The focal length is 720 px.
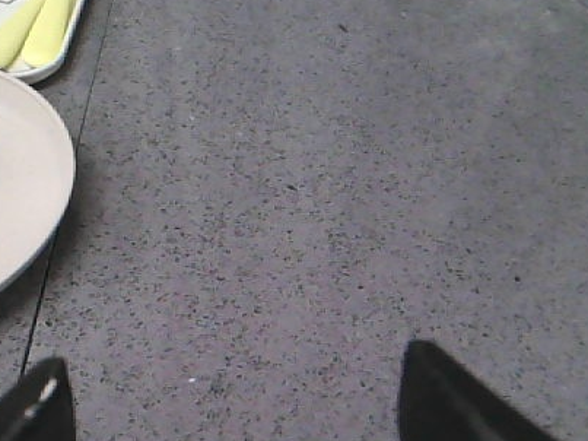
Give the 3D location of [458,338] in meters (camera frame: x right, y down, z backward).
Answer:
(0.077, 0.055, -0.351)

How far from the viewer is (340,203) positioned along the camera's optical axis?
401mm

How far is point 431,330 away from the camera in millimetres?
351

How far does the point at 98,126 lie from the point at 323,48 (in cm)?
17.4

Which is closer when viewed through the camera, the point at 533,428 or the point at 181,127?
the point at 533,428

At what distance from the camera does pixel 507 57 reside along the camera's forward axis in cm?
52.8

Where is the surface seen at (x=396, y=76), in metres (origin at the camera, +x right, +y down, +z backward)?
(0.069, -0.097, -0.493)

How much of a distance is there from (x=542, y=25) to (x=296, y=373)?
0.37m

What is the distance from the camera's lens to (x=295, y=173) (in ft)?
1.35

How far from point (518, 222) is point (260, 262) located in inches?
5.90

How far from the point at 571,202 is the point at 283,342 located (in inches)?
7.91

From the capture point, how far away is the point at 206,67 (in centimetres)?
47.1

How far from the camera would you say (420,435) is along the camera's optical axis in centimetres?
10.6

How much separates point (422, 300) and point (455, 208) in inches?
2.87

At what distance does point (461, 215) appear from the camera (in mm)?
409

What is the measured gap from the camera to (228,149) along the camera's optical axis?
0.42 m

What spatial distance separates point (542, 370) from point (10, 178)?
0.28m

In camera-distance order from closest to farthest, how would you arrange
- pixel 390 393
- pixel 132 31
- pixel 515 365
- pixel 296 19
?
pixel 390 393
pixel 515 365
pixel 132 31
pixel 296 19

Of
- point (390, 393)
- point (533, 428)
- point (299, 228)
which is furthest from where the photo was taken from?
point (299, 228)

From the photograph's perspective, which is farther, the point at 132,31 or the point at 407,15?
the point at 407,15

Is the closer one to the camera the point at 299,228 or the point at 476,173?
the point at 299,228

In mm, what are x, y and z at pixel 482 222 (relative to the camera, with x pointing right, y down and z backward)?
(103, 1, -408)

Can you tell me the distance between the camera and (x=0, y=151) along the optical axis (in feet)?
1.26
